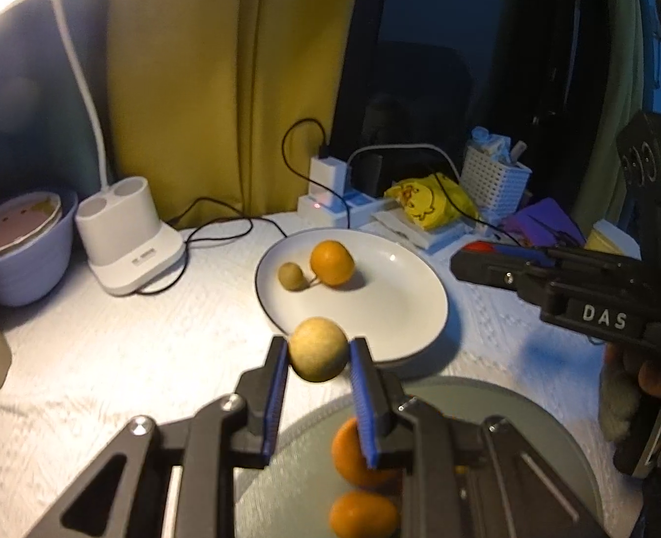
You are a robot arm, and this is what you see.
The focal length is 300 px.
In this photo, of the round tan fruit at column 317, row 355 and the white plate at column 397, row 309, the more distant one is the white plate.
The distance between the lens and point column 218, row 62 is 0.224 m.
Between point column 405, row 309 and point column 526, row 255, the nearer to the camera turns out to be point column 526, row 255.
